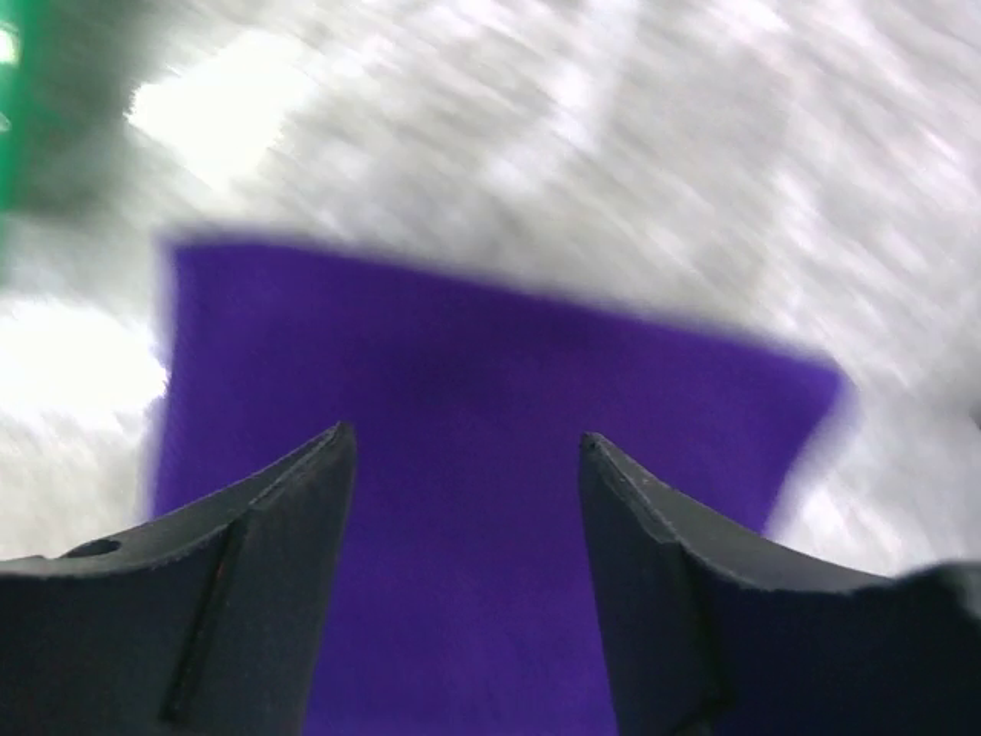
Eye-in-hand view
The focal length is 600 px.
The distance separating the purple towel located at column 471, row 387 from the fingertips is 9.1 centimetres.
